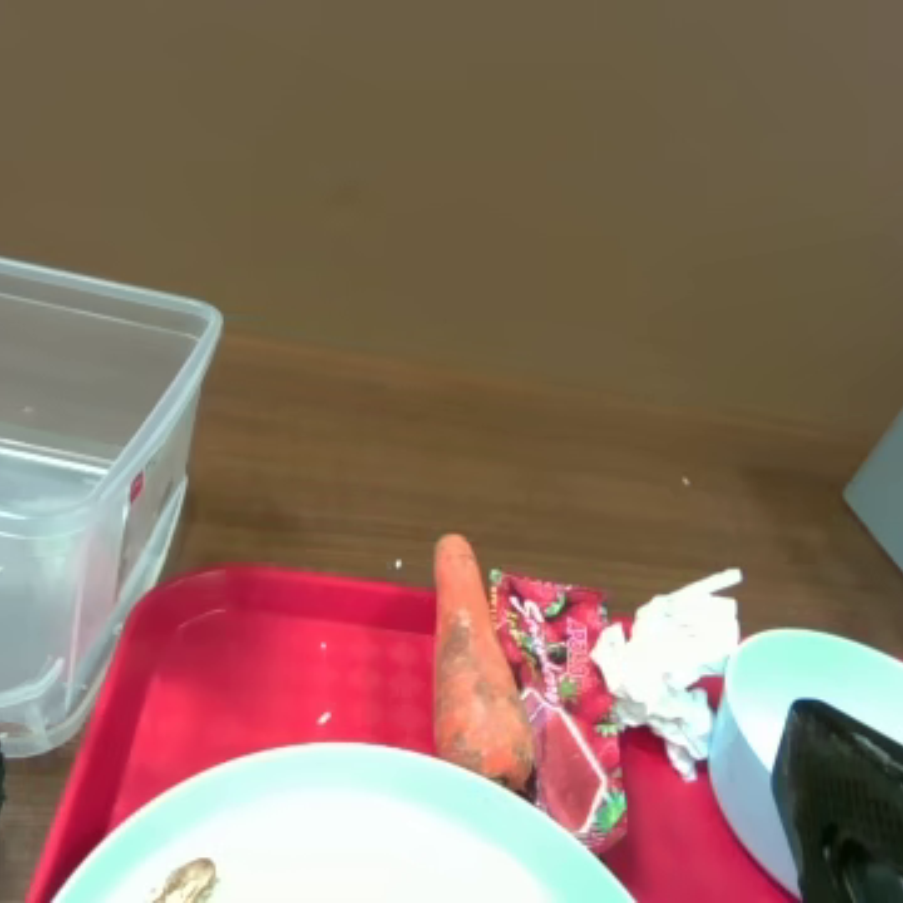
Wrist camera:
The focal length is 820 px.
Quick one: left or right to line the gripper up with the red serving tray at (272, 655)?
left
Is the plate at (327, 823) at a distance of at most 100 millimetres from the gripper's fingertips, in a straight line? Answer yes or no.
No.
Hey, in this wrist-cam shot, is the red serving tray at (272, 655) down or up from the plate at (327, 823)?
up
